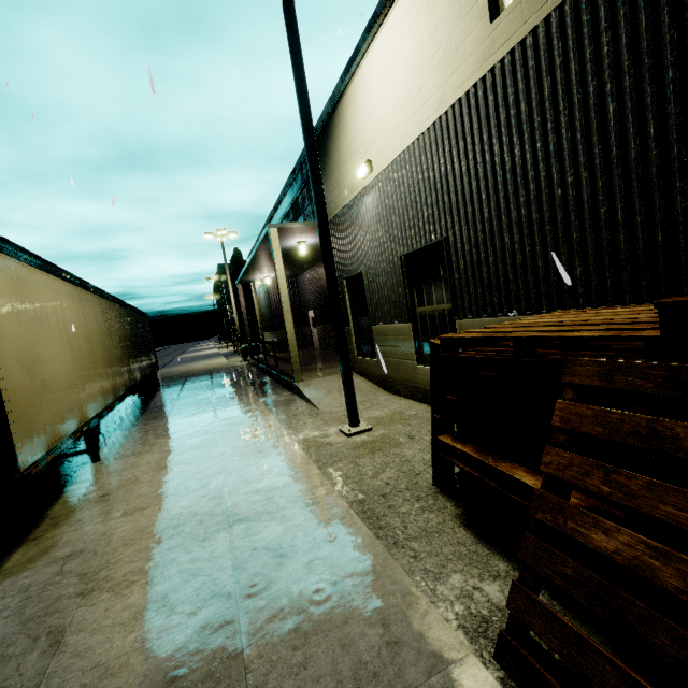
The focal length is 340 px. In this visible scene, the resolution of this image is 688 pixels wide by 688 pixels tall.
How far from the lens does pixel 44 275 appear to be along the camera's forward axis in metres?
5.30

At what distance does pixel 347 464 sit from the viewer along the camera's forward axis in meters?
5.34

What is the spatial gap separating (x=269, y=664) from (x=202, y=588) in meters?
1.03

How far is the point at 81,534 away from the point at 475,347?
16.7 ft

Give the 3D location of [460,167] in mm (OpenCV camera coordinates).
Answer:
(1913, -2900, 5641)

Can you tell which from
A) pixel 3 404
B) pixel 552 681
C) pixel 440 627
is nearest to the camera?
pixel 552 681

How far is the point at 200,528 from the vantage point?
3.80 meters

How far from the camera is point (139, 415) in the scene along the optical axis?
10.6m

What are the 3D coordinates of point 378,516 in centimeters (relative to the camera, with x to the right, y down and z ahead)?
(40, 195, 389)

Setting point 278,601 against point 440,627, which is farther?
point 278,601

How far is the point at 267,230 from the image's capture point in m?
10.8

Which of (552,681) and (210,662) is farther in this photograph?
(210,662)

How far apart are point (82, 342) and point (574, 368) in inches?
303

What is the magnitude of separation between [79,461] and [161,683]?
6340 mm

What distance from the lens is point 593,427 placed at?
2035 millimetres

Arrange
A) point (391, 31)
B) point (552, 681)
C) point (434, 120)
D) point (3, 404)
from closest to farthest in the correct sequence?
point (552, 681)
point (3, 404)
point (434, 120)
point (391, 31)

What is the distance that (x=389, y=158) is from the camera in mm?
7445

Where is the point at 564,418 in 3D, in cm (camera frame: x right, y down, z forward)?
(141, 48, 220)

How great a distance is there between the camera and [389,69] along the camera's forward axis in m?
6.90

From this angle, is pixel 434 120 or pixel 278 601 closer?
pixel 278 601

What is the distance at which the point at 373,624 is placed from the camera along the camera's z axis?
231cm

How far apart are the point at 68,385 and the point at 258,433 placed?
3214mm

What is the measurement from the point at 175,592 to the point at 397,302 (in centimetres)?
670
